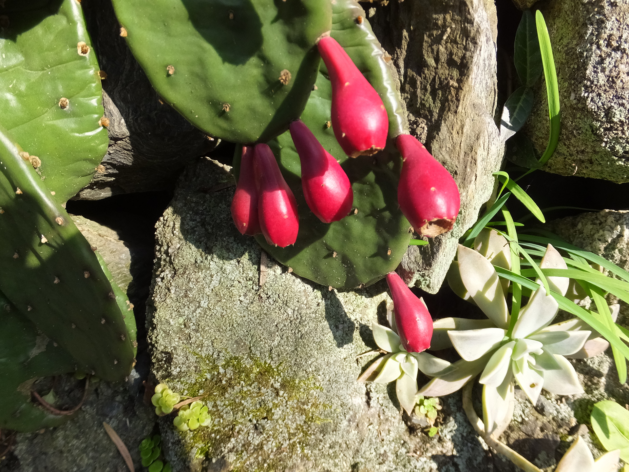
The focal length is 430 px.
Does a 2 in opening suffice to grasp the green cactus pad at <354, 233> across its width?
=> No
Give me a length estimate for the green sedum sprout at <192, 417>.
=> 0.8 in
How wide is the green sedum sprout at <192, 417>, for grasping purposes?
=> 0.5 in
